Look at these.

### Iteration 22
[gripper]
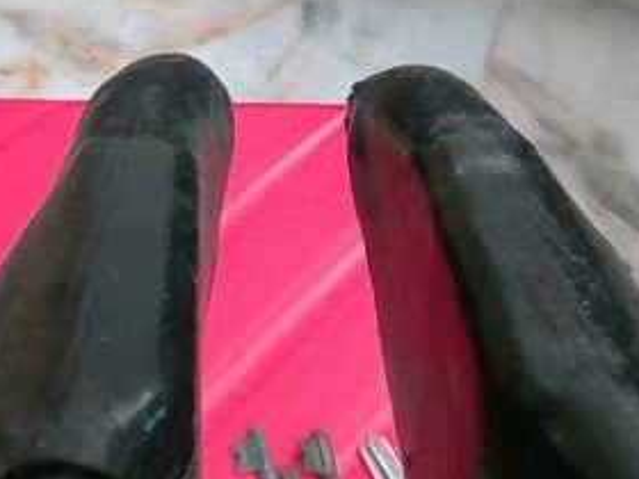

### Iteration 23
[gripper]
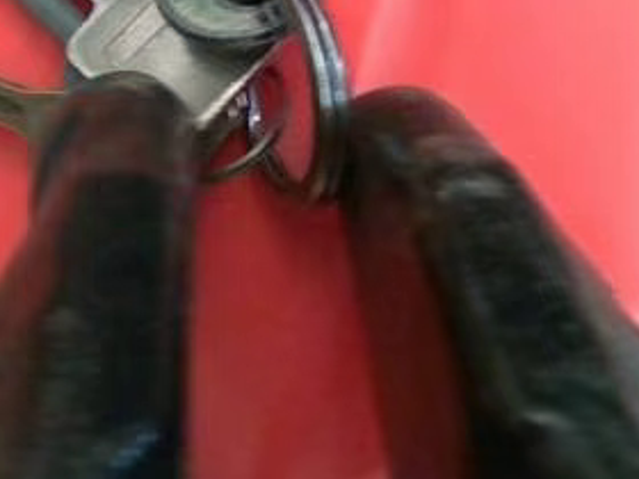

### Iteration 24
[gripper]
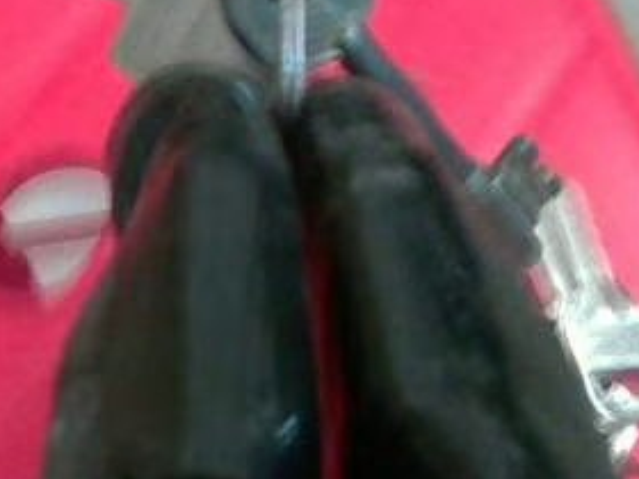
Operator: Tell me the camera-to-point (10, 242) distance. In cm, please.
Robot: roughly 18.8 cm
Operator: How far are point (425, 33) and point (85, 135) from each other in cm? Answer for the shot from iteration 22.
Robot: roughly 102.2 cm
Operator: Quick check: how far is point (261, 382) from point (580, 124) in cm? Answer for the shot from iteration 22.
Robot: roughly 75.3 cm
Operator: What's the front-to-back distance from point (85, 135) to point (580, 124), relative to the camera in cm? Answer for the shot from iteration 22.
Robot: roughly 93.9 cm
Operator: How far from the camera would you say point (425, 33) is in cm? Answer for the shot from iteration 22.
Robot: roughly 106.3 cm
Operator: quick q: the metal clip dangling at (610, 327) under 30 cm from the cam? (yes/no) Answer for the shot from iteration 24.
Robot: yes
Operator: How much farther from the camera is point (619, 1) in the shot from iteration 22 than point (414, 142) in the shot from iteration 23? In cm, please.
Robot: 103.0 cm
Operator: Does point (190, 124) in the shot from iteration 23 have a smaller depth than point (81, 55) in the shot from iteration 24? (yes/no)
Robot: yes
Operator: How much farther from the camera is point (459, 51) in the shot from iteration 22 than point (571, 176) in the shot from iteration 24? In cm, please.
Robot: 86.4 cm
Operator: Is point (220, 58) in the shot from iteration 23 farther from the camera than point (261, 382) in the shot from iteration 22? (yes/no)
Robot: no
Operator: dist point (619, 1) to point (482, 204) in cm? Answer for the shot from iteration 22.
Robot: roughly 114.7 cm
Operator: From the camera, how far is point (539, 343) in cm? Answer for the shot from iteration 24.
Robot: roughly 6.4 cm
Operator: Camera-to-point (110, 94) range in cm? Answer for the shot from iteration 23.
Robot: roughly 10.0 cm
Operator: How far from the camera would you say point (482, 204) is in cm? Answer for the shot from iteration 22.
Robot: roughly 6.9 cm
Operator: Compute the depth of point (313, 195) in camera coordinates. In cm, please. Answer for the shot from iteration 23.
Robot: roughly 10.9 cm
